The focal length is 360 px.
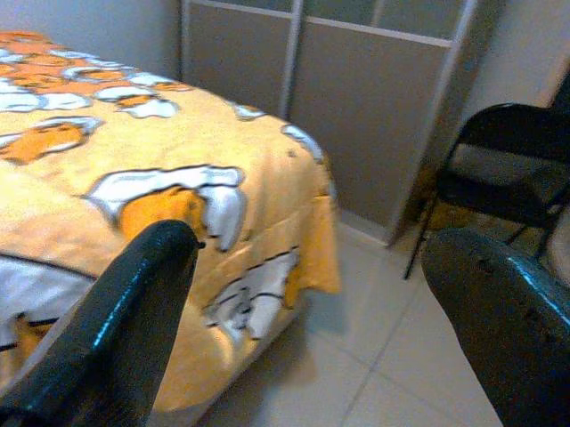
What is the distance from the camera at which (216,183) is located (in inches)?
22.50

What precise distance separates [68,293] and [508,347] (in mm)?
410

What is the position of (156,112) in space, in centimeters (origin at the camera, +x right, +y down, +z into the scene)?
(-25.2, -19.3, 71.2)

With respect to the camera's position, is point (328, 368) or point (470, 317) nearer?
point (470, 317)

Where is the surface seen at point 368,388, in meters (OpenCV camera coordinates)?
(0.217, 0.456, 0.920)

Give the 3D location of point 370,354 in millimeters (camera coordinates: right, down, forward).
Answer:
(243, 406, 1012)

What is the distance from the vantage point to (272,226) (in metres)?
0.668

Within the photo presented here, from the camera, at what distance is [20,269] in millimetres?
353

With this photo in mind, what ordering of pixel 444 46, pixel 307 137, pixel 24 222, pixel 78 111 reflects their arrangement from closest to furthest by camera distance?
pixel 24 222
pixel 78 111
pixel 307 137
pixel 444 46

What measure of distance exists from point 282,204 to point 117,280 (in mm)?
622

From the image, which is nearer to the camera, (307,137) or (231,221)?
(231,221)

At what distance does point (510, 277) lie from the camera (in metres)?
0.071

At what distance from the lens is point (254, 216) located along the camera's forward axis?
62.0 centimetres

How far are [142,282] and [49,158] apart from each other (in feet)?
1.708

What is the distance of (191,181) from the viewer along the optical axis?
1.795ft

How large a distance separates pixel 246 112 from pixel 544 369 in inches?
32.02

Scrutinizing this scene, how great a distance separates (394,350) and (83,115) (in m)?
0.970

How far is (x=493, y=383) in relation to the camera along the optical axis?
0.077 m

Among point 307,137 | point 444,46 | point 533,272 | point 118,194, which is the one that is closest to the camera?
point 533,272

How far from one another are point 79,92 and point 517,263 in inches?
35.70

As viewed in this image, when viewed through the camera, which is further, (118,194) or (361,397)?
(361,397)

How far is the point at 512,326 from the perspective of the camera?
70 millimetres

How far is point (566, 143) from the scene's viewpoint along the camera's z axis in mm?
1067
